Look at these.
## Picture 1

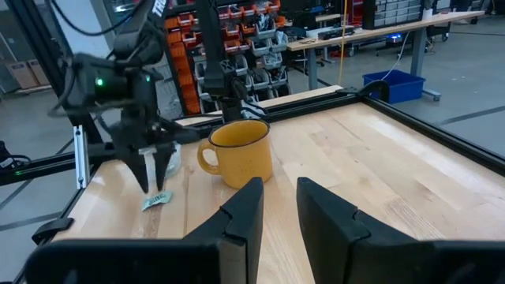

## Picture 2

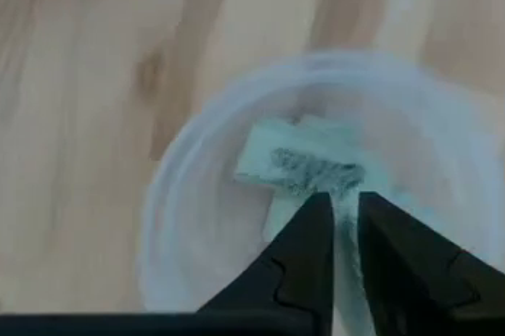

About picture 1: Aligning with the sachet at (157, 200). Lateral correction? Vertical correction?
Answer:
187 millimetres left; 207 millimetres down
